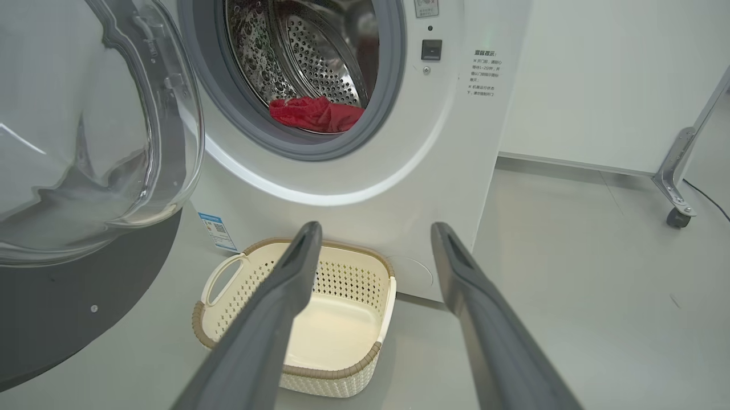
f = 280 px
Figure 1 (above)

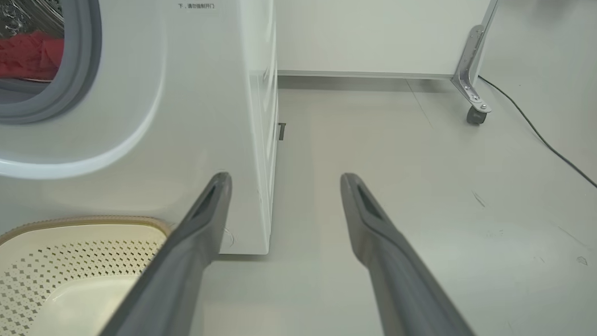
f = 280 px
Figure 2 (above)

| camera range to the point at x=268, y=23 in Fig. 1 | 624 millimeters |
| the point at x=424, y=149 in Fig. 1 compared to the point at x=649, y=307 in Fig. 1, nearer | The point at x=424, y=149 in Fig. 1 |
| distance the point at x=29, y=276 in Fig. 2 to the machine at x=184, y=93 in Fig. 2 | 400 millimeters |
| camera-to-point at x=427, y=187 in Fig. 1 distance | 382 millimeters |
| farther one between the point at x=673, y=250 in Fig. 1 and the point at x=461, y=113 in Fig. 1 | The point at x=673, y=250 in Fig. 1 |
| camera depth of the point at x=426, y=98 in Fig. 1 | 330 millimeters |
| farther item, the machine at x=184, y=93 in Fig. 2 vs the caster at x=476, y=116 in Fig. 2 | The caster |
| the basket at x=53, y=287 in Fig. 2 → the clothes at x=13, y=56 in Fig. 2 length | 353 millimeters |
